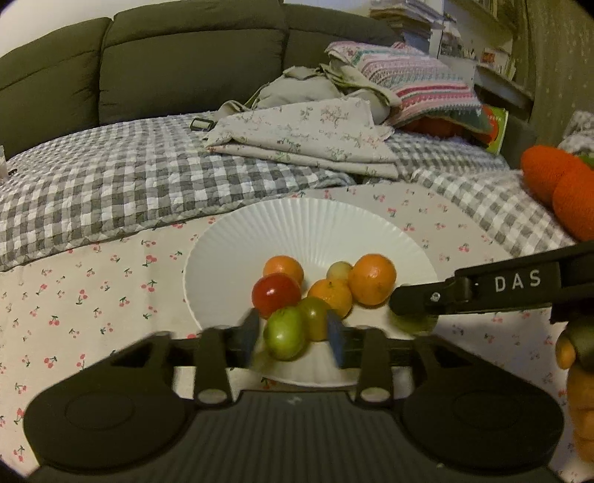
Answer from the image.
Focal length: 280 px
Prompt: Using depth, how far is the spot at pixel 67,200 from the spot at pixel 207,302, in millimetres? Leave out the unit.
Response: 266

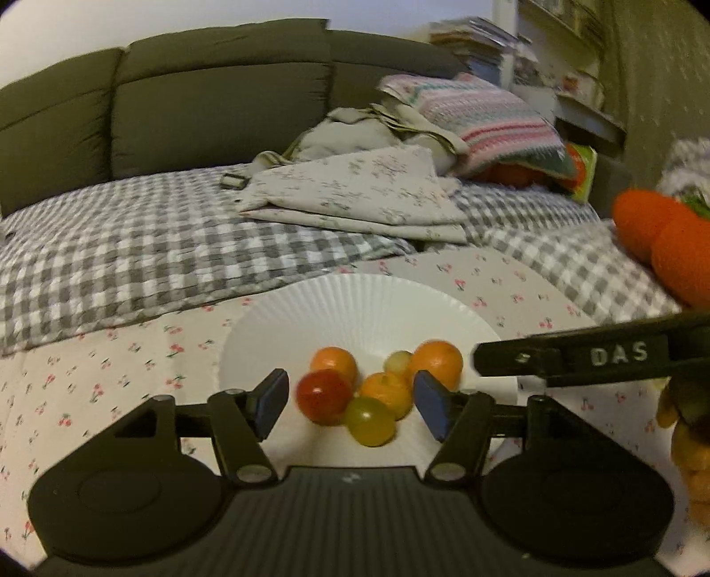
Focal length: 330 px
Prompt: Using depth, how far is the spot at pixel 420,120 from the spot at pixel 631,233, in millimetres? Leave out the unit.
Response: 445

